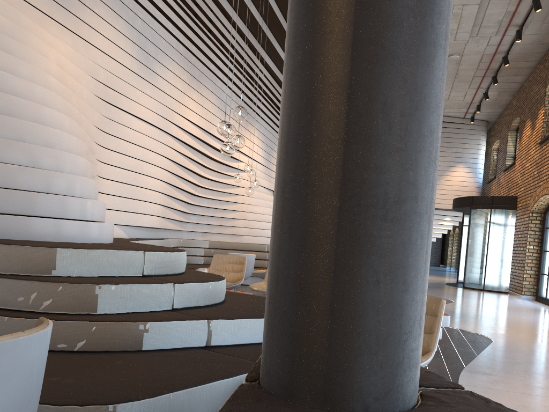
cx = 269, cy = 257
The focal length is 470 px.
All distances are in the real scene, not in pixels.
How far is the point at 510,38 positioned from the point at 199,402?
1218cm

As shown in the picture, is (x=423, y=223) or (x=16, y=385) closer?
(x=423, y=223)

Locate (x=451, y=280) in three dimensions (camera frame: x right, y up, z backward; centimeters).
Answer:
(677, -88, -1758)

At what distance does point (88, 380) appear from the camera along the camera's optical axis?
2058 millimetres

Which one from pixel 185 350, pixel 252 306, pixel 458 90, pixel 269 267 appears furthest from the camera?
pixel 458 90

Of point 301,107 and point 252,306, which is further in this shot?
point 252,306

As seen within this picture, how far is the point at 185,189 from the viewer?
8.52 meters

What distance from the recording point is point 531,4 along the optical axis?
375 inches

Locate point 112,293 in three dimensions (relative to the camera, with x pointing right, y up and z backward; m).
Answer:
(-0.88, -0.21, -2.67)

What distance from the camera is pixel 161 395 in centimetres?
198

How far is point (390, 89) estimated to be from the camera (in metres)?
0.94

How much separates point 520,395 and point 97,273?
3208mm

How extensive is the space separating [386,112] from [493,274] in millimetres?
14161

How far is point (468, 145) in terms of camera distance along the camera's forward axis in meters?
18.0

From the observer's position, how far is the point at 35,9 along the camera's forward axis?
4475 mm

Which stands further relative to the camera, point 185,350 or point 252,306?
point 252,306

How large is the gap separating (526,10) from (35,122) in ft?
33.4

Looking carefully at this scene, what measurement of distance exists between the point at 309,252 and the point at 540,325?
25.8ft

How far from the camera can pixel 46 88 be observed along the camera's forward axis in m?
4.12

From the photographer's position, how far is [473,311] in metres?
8.69

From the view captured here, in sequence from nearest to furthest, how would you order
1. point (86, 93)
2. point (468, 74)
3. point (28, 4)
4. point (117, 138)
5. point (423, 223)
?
point (423, 223)
point (28, 4)
point (86, 93)
point (117, 138)
point (468, 74)

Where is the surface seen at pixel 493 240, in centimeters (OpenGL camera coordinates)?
(648, 49, -1363)

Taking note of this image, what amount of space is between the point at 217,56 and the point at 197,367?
25.1 feet
